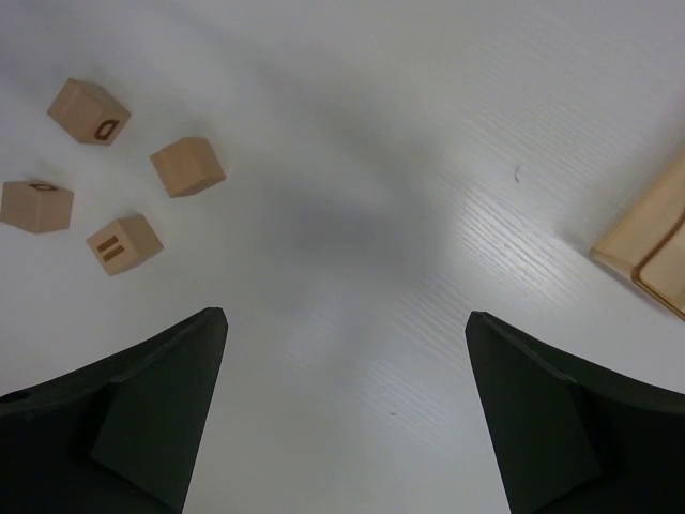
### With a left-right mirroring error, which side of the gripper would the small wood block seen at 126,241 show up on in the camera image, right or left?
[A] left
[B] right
B

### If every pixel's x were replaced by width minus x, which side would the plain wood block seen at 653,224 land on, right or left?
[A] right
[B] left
B

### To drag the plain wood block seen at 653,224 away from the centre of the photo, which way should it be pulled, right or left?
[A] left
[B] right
B

